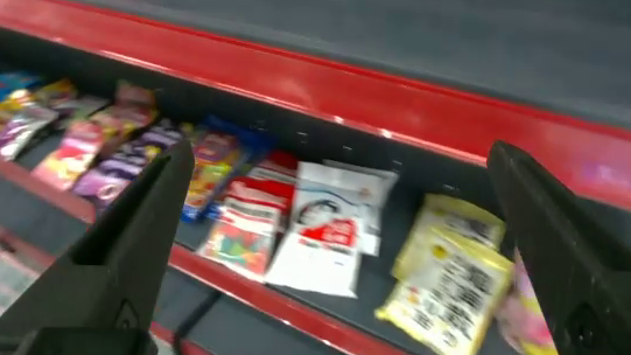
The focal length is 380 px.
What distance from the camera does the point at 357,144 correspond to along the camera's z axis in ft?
2.40

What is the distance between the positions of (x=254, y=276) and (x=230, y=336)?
44.2cm

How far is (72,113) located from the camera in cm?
92.4

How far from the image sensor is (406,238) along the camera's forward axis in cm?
66.8

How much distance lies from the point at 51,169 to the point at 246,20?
703 mm

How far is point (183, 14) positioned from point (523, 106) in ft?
0.85

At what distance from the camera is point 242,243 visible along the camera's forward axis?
63.7 centimetres

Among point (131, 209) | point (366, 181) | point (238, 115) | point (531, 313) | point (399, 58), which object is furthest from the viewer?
point (238, 115)

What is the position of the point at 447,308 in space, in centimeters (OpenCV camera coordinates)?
(18.8, 18.8, 55.5)

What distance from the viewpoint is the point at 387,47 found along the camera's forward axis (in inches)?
10.44

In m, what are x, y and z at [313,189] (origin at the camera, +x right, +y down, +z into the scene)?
(-0.004, 0.022, 0.675)

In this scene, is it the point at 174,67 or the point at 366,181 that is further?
the point at 366,181

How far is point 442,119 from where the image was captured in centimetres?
23.3

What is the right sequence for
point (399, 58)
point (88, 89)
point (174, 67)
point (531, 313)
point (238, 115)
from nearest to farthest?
point (399, 58) < point (174, 67) < point (531, 313) < point (238, 115) < point (88, 89)

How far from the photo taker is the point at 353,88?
0.25 m

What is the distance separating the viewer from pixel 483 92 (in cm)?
22.5

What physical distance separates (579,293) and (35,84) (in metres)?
1.29

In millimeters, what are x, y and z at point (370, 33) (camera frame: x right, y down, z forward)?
(41, -107, 283)

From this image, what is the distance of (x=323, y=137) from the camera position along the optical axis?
0.76 meters

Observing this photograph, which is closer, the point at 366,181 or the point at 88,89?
the point at 366,181

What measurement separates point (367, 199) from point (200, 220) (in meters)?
0.30

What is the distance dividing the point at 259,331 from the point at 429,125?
2.829 ft

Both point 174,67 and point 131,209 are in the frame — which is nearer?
point 131,209
